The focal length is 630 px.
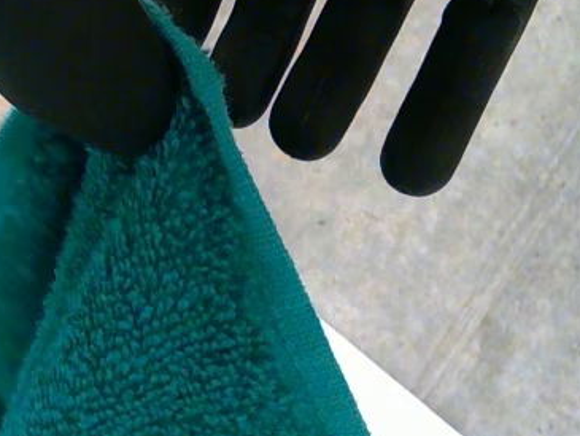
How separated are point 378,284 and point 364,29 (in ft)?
2.093

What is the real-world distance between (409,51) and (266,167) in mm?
239

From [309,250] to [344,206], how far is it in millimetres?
74

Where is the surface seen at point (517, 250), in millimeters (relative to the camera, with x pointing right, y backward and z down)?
(232, -672, 32)

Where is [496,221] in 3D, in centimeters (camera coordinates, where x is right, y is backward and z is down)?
(21.6, -68.4, 0.3)

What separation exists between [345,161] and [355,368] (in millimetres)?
245

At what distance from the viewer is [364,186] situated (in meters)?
0.767

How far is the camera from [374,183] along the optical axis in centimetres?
76.0

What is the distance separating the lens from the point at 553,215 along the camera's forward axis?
654 millimetres

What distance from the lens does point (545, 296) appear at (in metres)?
0.656

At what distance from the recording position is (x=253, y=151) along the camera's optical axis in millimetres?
859

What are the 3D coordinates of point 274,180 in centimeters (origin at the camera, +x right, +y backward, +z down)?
(-2.2, -83.8, -5.0)

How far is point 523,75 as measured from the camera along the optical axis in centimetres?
67.2

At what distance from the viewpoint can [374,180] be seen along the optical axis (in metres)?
0.760

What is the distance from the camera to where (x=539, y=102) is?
664 mm

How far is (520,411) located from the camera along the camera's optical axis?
0.665 metres

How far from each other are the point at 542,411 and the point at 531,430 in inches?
0.90

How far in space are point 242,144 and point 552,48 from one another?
403mm
